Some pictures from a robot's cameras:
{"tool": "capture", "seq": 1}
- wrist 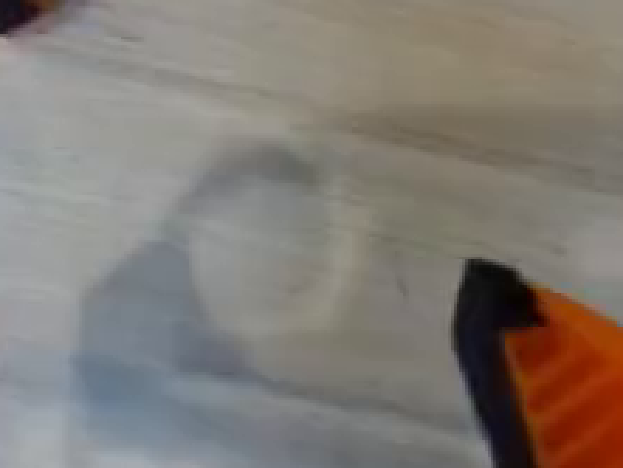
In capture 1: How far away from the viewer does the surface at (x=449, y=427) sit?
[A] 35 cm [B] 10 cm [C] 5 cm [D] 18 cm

A

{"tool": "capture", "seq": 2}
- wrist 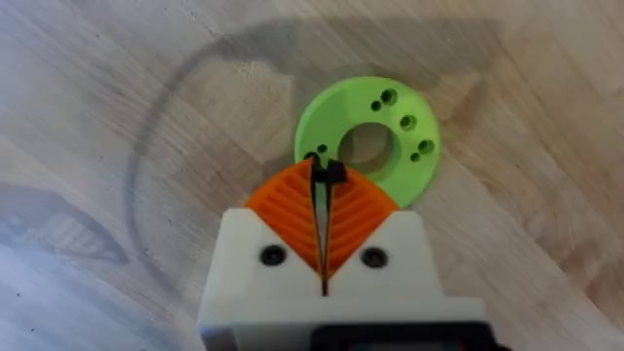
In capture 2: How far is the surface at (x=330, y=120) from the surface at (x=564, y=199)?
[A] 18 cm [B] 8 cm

A

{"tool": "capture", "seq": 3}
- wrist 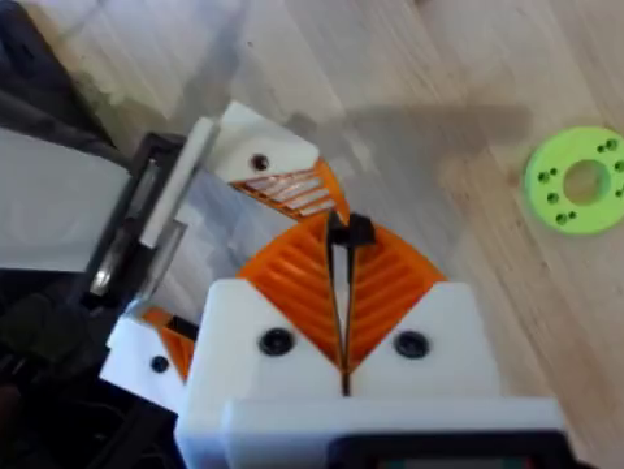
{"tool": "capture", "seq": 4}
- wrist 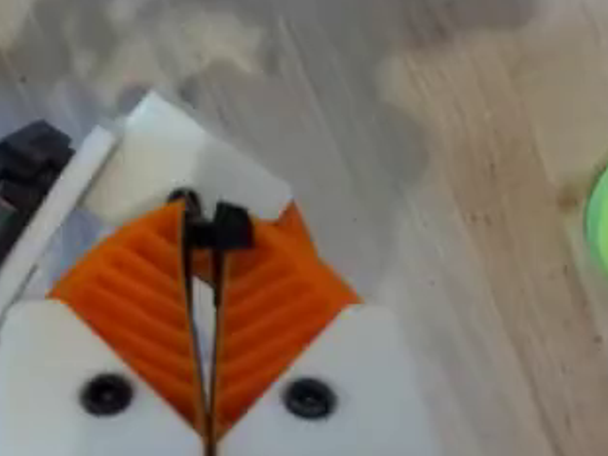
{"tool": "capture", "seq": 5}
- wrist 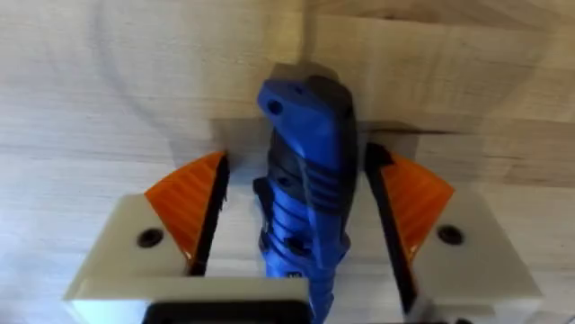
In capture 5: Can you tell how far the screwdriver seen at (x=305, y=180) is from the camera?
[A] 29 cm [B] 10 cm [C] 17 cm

C

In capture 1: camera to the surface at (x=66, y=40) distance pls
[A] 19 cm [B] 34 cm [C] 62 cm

B

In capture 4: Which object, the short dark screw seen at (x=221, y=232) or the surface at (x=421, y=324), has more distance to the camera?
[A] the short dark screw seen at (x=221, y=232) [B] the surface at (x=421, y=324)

B

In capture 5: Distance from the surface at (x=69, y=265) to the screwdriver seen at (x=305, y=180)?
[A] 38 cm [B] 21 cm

B

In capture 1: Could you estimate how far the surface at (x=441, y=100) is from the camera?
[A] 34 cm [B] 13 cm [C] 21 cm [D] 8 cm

A

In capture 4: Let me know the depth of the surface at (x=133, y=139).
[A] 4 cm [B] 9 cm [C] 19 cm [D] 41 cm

C

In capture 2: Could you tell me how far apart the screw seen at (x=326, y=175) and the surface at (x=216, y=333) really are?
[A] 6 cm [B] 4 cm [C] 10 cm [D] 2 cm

C

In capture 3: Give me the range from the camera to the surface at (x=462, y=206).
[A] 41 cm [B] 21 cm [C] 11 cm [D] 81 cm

A

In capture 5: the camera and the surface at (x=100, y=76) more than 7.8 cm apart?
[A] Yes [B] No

A

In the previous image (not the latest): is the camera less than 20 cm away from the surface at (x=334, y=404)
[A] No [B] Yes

B

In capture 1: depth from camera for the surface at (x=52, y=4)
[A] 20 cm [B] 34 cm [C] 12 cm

B

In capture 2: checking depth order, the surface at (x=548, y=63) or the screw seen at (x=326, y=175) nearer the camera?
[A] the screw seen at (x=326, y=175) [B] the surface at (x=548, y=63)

A

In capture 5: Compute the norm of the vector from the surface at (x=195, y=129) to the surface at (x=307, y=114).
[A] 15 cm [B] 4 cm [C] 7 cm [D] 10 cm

C

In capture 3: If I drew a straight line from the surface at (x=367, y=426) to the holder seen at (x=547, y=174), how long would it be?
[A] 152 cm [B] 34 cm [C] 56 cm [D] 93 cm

B

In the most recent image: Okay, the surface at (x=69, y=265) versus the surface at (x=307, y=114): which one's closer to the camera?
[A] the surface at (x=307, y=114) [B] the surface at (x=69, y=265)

A

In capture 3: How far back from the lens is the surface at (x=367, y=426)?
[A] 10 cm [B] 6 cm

A

